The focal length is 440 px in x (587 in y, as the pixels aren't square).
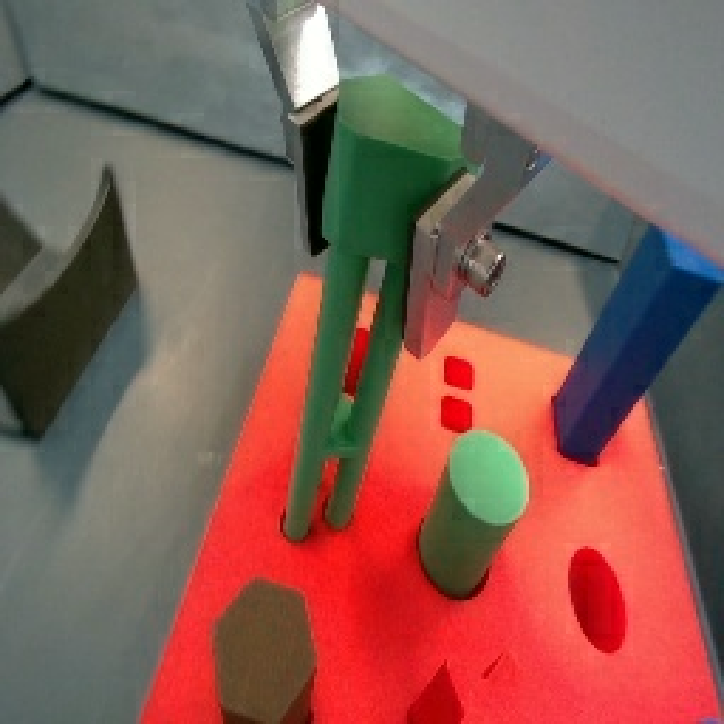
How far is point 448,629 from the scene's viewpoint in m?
0.191

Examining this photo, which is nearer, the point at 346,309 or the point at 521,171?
the point at 521,171

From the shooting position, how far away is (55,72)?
0.464 m

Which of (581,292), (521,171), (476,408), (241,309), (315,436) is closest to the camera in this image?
(521,171)

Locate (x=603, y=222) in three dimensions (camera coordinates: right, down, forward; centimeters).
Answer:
(24.6, -10.4, 43.1)

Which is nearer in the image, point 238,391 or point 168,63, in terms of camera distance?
point 238,391

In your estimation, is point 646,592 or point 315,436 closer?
point 315,436

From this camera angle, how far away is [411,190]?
117mm

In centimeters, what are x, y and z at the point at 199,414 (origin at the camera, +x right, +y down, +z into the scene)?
(-10.2, 2.6, 29.0)

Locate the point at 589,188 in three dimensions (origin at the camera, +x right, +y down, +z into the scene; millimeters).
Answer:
(232, -129, 431)

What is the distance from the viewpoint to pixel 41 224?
0.364 metres

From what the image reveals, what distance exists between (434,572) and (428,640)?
21 mm

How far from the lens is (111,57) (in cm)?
45.9

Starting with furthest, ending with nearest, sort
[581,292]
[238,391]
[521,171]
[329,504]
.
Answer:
[581,292], [238,391], [329,504], [521,171]

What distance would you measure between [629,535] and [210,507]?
0.749ft

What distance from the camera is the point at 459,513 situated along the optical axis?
16.9 cm

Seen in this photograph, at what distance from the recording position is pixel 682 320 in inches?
7.22

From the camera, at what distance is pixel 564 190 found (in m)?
0.432

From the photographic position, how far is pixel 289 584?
0.192m

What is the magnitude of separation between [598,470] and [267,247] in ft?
0.921

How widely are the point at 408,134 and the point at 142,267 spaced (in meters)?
0.299

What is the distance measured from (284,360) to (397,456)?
0.254ft

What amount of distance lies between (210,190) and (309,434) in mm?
311
